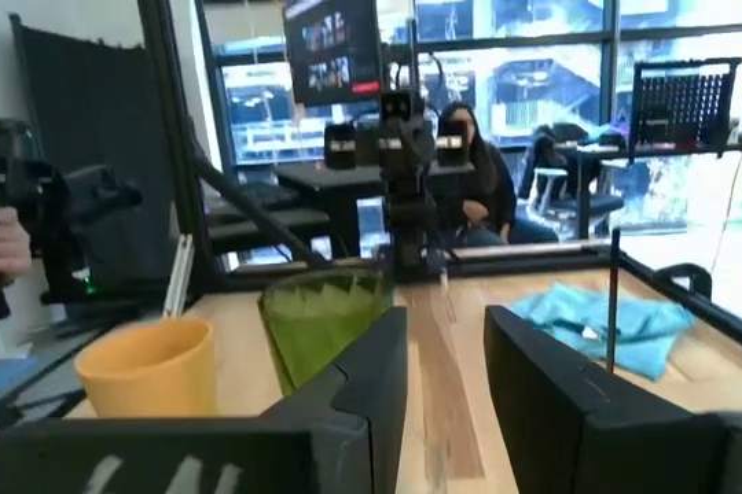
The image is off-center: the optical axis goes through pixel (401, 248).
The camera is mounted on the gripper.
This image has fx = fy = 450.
Please provide the x, y, z coordinates, in centimetres, of the orange cup in a frame centered at the closed fingertips of the gripper and aligned with the camera (x right, y down, z forward).
[-17.6, 6.9, 17.4]

Please determine the vector pointing from the gripper's fingertips to the green tumbler, with components in centimetres along the camera axes (x right, y down, z forward).
[-6.2, 2.9, 15.5]

